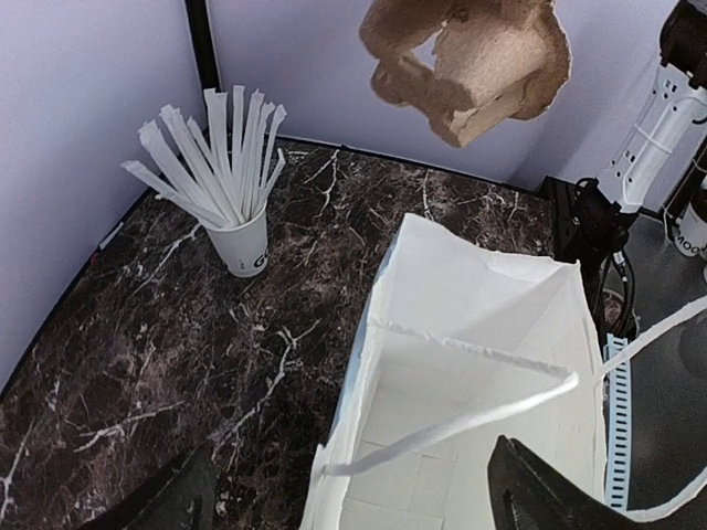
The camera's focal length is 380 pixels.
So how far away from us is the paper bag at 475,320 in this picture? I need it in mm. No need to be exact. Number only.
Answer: 249
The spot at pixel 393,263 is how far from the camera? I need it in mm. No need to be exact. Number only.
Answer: 205
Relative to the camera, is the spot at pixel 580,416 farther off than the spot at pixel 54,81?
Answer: no
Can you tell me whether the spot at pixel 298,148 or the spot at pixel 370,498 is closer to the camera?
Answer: spot at pixel 370,498
